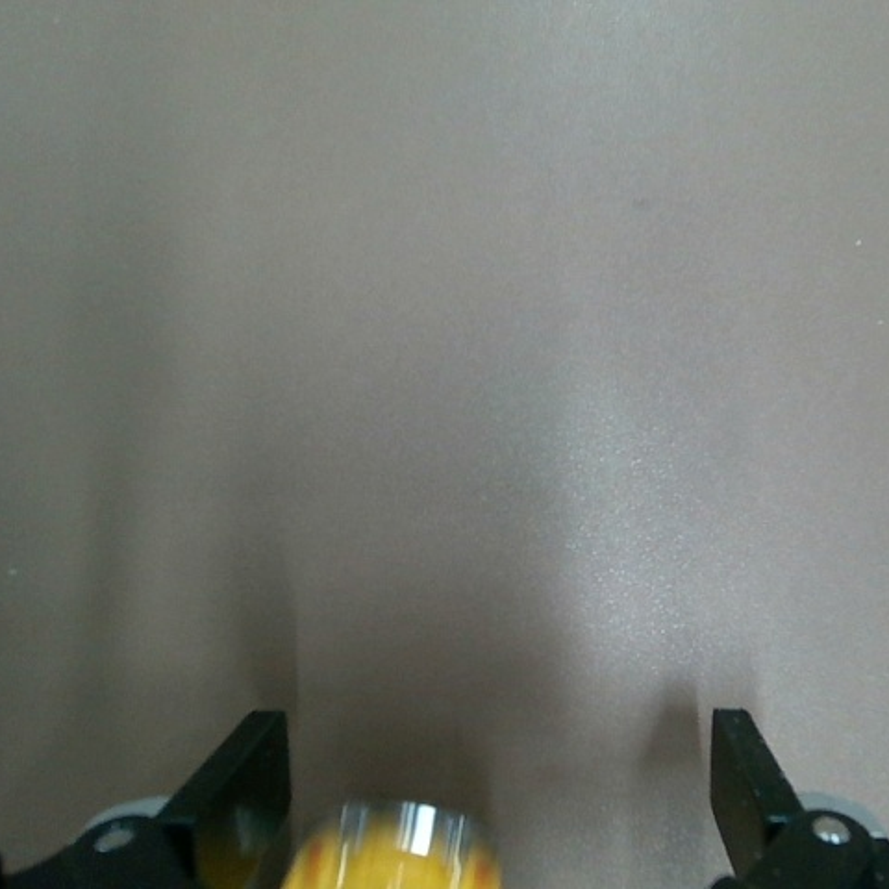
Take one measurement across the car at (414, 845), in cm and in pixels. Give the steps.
Actual size ≈ 3.7 cm
Edges: (302, 845), (489, 845)
Size in the image = 489 - 302 = 187 px
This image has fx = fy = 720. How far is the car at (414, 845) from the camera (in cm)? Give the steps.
Distance = focal length · actual size / size in the image = 720 · 3.7 / 187 = 14.2 cm
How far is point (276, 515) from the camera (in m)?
0.153
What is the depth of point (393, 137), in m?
0.165
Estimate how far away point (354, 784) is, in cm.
14.8
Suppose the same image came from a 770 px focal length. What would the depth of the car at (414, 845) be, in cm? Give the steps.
Distance = focal length · actual size / size in the image = 770 · 3.7 / 187 = 15.2 cm
